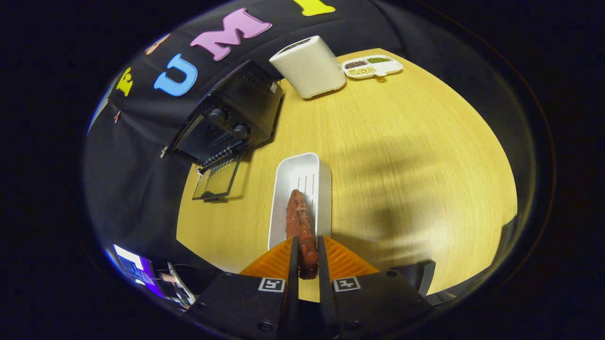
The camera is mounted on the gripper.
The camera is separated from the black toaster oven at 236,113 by 25.6 centimetres.
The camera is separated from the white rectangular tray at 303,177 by 24.6 centimetres.
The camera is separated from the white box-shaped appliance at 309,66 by 23.9 centimetres.
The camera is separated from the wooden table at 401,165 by 17.4 centimetres.
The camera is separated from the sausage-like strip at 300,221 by 16.1 centimetres.
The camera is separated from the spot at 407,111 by 19.8 centimetres.
